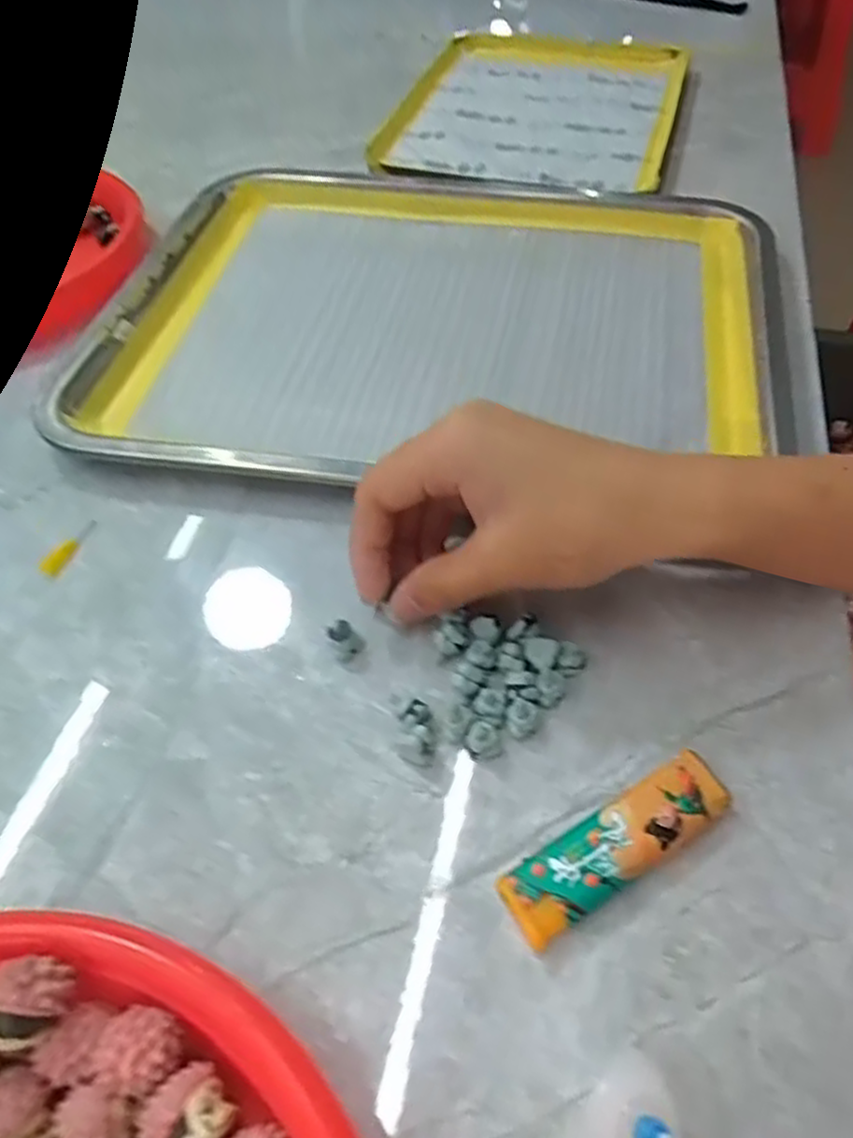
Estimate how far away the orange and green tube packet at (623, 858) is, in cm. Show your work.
Endpoints: (513, 920), (713, 772)
Actual size ≈ 7.9 cm
Size in pixels = √((713 - 513)² + (920 - 772)²) = 249 px
Focal length ≈ 740 px
Distance = focal length · actual size / size in pixels = 740 · 7.9 / 249 = 23.5 cm
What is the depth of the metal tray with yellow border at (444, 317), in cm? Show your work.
Endpoints: (59, 373), (791, 421)
Actual size ≈ 39.3 cm
Size in pixels = √((791 - 59)² + (421 - 373)²) = 734 px
Distance = focal length · actual size / size in pixels = 740 · 39.3 / 734 = 39.6 cm
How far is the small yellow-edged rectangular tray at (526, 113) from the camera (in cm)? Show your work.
Endpoints: (402, 101), (676, 123)
Actual size ≈ 20.3 cm
Size in pixels = √((676 - 402)² + (123 - 101)²) = 275 px
Distance = focal length · actual size / size in pixels = 740 · 20.3 / 275 = 54.6 cm
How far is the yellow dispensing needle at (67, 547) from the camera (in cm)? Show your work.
Endpoints: (94, 520), (46, 576)
Actual size ≈ 3.2 cm
Size in pixels = √((94 - 46)² + (576 - 520)²) = 74 px
Distance = focal length · actual size / size in pixels = 740 · 3.2 / 74 = 32.0 cm
